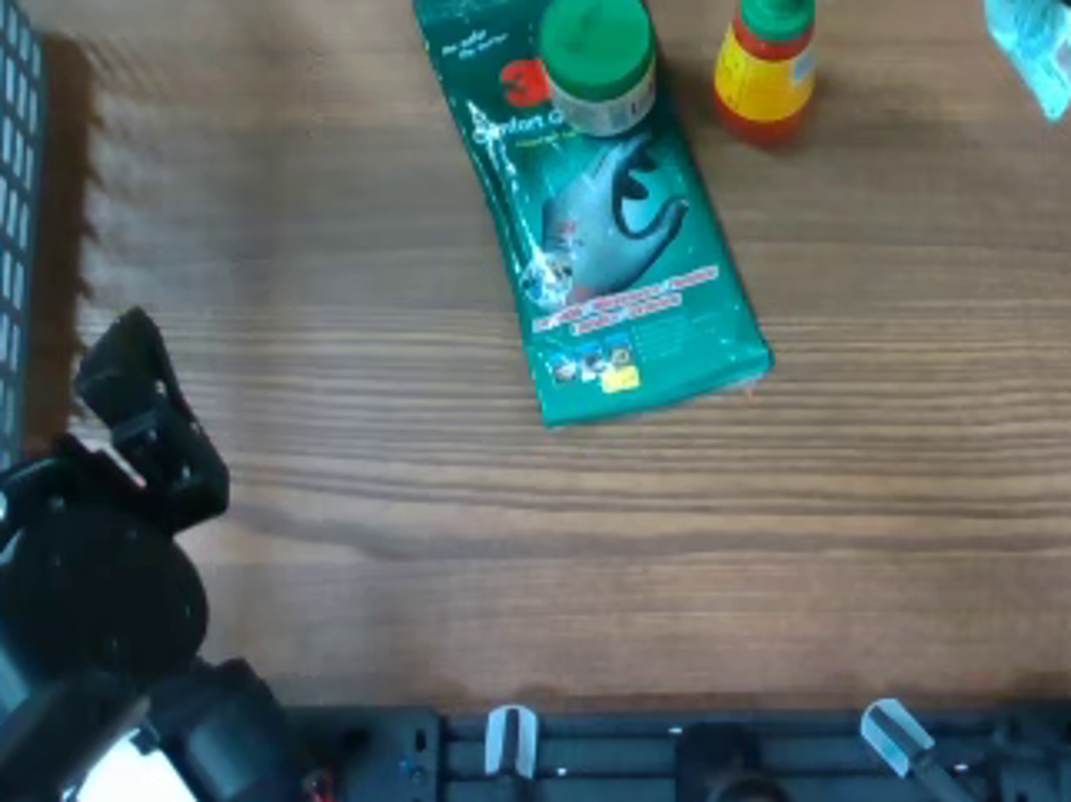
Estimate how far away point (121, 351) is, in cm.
52.2
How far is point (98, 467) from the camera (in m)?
0.490
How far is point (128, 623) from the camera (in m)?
0.396
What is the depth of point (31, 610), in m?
0.380
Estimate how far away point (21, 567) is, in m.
0.387
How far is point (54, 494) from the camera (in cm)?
48.9
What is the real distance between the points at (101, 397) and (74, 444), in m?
0.022
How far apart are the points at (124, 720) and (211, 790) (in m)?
0.298
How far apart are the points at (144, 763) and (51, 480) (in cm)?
24.1
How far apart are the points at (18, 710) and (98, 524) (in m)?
0.058
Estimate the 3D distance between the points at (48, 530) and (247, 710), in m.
0.334
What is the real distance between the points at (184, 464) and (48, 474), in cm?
4.8
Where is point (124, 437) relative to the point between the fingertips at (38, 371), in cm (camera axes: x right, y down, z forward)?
5.8, 1.4, -7.3
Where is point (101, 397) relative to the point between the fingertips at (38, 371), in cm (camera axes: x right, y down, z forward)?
5.2, 0.0, -7.9
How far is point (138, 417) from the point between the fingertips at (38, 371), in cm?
9.5
